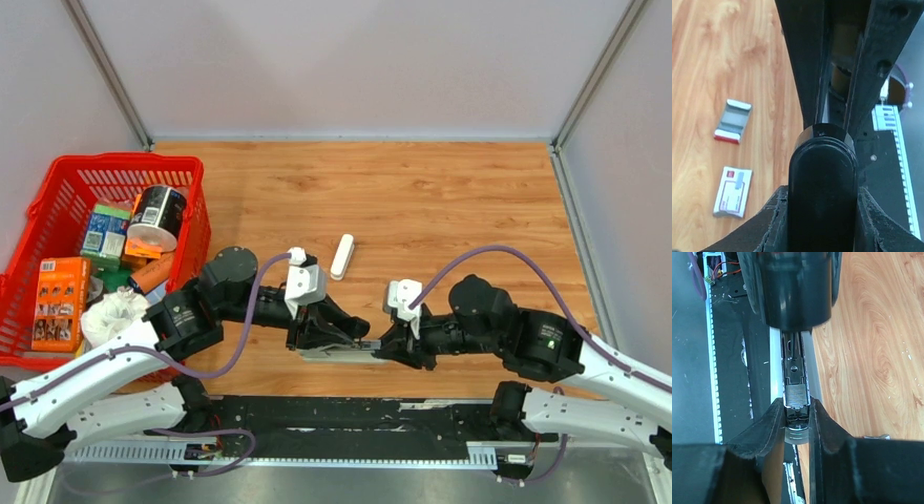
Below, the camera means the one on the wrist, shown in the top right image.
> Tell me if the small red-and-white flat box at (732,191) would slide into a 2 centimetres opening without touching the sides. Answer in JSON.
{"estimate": false}
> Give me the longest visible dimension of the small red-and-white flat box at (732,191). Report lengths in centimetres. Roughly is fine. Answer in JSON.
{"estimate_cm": 6}
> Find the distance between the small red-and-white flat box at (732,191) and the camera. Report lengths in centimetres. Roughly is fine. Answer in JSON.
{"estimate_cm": 42}
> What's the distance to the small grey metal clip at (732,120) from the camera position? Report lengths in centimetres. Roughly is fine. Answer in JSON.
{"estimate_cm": 48}
